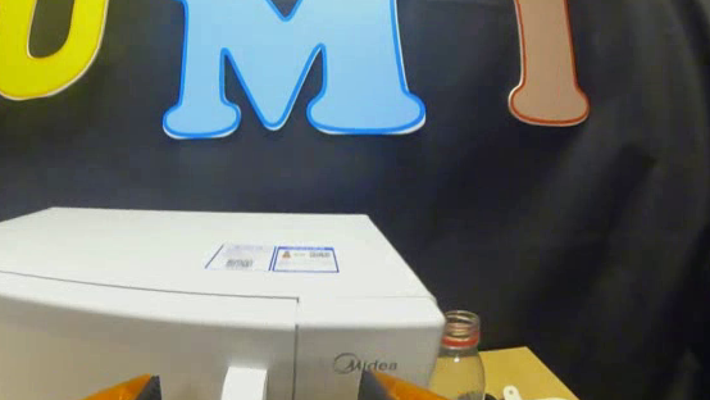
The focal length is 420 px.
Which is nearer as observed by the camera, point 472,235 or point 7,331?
point 7,331

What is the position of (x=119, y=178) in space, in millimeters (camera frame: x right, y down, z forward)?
(-337, -38, 538)

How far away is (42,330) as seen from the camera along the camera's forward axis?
0.516ft

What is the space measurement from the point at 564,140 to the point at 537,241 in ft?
0.536

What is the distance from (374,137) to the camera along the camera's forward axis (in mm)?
530

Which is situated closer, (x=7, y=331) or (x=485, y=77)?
(x=7, y=331)

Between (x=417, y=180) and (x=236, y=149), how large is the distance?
0.240m

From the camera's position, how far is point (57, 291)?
0.540 ft

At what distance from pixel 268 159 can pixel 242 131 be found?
0.055 meters

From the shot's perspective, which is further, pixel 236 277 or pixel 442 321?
pixel 236 277

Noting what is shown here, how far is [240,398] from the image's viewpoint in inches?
6.37

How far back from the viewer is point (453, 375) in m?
0.235

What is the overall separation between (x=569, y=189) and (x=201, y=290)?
0.524m

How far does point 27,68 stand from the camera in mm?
511

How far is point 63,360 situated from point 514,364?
0.530m

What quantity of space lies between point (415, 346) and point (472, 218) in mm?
392

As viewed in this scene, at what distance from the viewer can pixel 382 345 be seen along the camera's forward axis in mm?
175

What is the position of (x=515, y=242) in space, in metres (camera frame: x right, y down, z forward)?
(0.225, 0.064, 0.550)

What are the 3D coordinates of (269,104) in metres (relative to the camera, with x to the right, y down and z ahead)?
(-0.107, -0.143, 0.525)

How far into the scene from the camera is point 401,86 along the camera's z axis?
0.522 meters

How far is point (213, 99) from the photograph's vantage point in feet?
1.725
